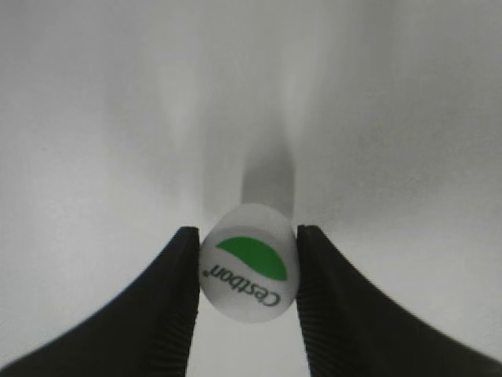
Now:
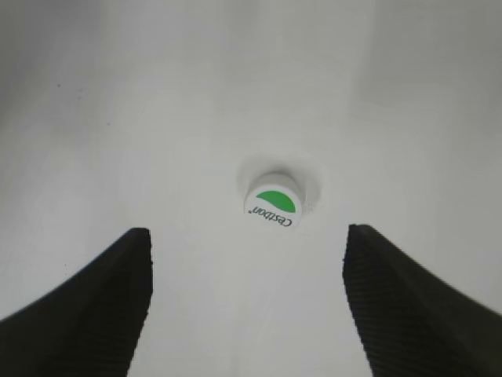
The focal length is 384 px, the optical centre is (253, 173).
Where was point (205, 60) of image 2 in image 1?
out of view
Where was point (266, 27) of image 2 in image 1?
out of view
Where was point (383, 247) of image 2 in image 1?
on the gripper
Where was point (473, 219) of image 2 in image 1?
out of view
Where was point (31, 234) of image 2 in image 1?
out of view
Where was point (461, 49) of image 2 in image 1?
out of view
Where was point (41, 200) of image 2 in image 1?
out of view
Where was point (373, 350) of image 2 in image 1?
on the gripper
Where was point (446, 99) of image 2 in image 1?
out of view
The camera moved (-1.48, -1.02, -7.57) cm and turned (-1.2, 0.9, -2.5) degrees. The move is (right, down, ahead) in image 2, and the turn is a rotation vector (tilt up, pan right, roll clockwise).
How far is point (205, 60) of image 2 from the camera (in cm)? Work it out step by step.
Match in image 1: out of view, so can't triangulate
Depth ≈ 17.3 cm
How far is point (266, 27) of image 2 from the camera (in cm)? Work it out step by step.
Match in image 1: out of view, so can't triangulate
Depth ≈ 16.2 cm
